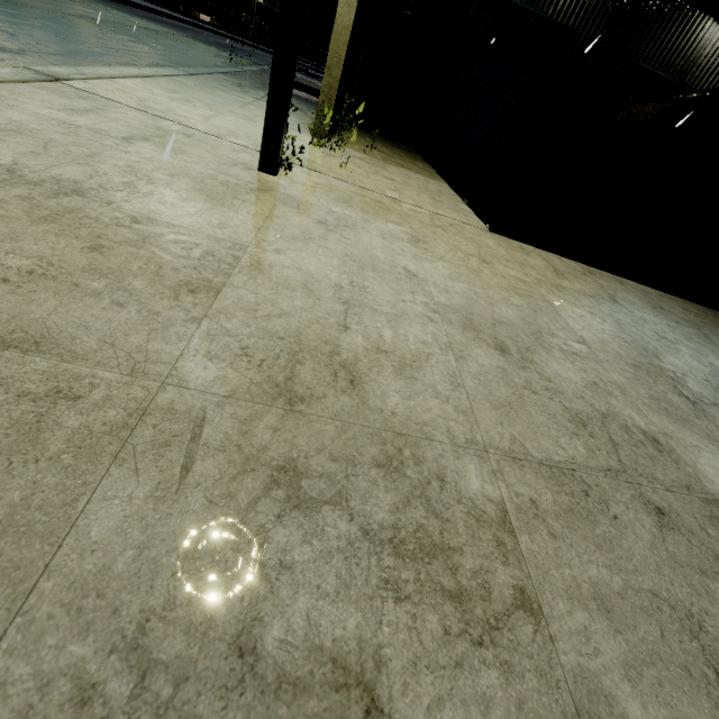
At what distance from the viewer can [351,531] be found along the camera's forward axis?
3.39 feet

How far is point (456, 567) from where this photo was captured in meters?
1.05

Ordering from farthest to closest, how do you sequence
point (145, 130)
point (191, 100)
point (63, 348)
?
point (191, 100) > point (145, 130) > point (63, 348)

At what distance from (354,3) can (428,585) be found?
7.08m

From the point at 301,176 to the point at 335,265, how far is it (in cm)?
200

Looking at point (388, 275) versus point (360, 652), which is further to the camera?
point (388, 275)

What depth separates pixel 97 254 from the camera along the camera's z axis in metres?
1.66

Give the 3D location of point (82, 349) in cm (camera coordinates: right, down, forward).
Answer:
(-94, -3, 123)

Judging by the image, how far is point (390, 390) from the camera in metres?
1.58

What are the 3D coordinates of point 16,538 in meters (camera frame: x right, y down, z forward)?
(-0.75, 0.39, 0.79)

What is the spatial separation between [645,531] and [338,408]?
1291 mm

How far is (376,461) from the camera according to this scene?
1.26m

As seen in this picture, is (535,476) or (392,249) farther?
(392,249)

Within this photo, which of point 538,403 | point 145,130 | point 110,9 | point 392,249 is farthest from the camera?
point 110,9

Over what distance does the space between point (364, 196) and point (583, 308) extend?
2.54 m

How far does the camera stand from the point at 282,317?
5.71ft

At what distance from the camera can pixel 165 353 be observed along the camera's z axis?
4.37 feet

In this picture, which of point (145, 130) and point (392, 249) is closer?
point (392, 249)

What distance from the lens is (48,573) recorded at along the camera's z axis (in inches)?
29.9

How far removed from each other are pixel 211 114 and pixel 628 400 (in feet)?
18.6

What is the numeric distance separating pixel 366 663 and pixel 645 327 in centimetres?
405

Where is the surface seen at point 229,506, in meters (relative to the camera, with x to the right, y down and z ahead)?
(-0.35, 0.40, 0.98)

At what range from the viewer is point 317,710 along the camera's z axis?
28.7 inches
